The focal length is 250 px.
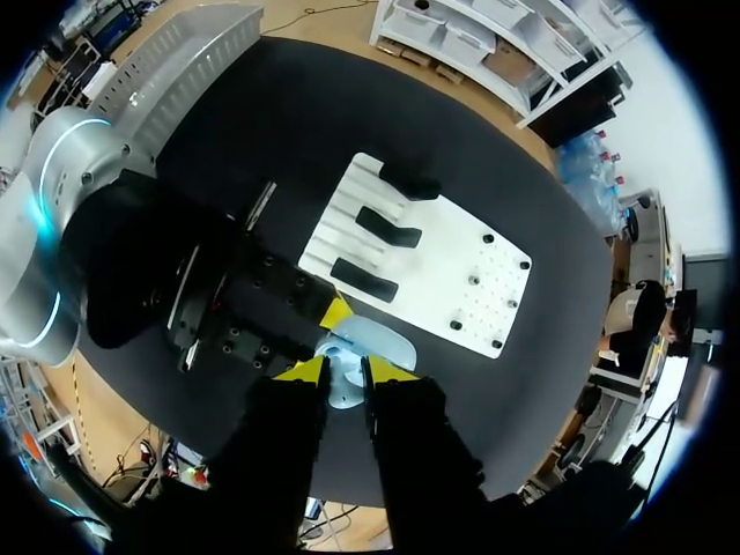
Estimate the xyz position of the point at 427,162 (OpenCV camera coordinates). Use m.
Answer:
(0.094, -0.140, 0.289)

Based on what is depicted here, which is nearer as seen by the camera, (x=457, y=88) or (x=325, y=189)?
(x=325, y=189)

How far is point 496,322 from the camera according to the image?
0.29 m

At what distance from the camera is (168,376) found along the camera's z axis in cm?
23.5

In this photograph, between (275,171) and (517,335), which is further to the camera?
(517,335)

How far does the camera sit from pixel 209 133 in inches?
9.90

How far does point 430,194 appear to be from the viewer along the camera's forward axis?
245mm

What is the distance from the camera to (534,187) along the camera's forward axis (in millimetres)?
315

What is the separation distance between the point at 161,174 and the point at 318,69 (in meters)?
0.27

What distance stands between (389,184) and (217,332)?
0.24 metres

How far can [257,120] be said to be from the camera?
0.26m

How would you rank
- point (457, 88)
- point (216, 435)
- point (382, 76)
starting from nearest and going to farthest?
point (216, 435)
point (382, 76)
point (457, 88)

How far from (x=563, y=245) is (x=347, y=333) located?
17.23 inches

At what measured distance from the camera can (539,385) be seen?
0.31 m

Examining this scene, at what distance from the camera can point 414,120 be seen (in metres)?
0.29

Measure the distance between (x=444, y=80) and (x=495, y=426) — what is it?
1.73 meters

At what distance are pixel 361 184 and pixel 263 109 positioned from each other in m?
0.18

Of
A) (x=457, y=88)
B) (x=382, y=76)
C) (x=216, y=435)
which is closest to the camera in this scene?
(x=216, y=435)

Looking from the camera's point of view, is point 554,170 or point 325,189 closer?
point 325,189

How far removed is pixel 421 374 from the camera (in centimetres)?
27.9

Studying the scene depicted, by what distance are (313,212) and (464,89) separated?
1605mm

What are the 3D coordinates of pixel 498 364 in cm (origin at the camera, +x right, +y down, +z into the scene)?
(21.3, 14.1, 29.7)

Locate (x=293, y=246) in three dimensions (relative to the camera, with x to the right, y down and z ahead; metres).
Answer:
(-0.069, -0.025, 0.265)
